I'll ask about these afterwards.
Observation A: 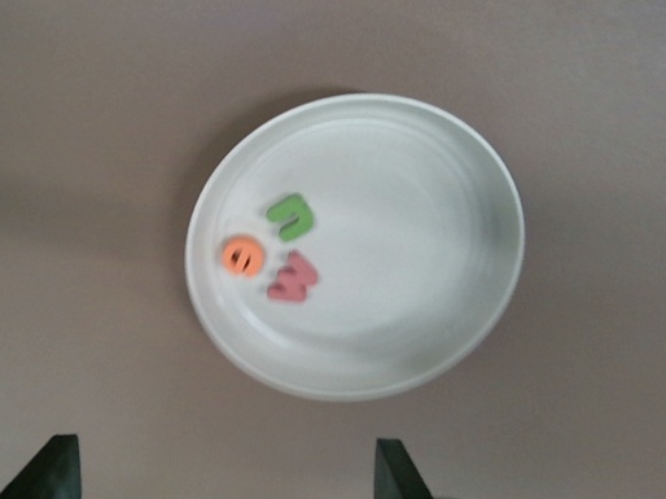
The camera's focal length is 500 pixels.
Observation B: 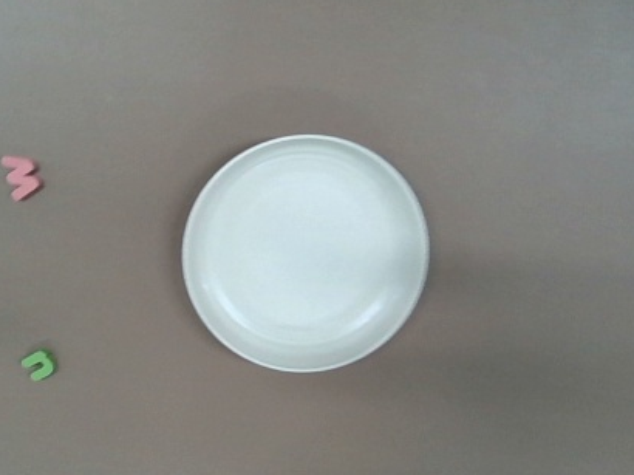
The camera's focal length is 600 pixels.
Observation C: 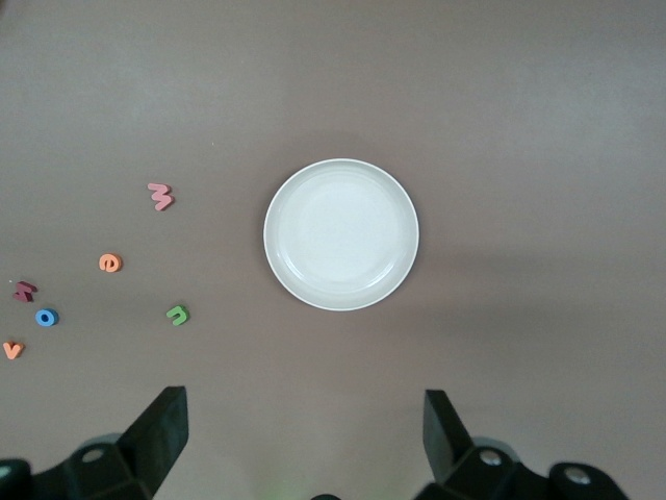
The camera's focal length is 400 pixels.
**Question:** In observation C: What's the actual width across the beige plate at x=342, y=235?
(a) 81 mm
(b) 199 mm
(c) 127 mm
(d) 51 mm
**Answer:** b

